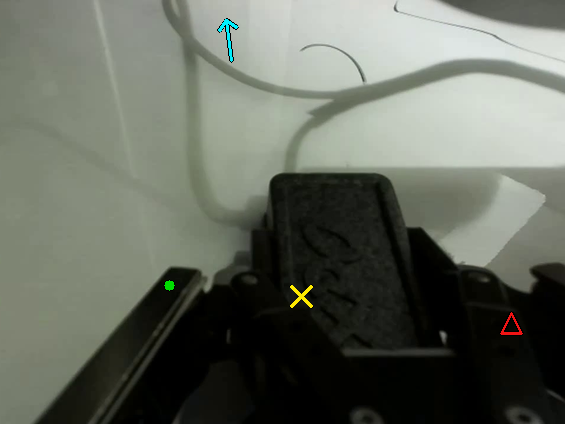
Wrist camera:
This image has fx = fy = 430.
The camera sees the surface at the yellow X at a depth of 13.4 centimeters.
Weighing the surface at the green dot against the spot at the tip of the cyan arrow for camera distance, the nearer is the surface at the green dot.
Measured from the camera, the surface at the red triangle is 10.0 centimeters away.
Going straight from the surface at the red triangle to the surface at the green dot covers 8.3 centimeters.
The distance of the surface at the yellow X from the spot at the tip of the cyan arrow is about 30.6 centimeters.
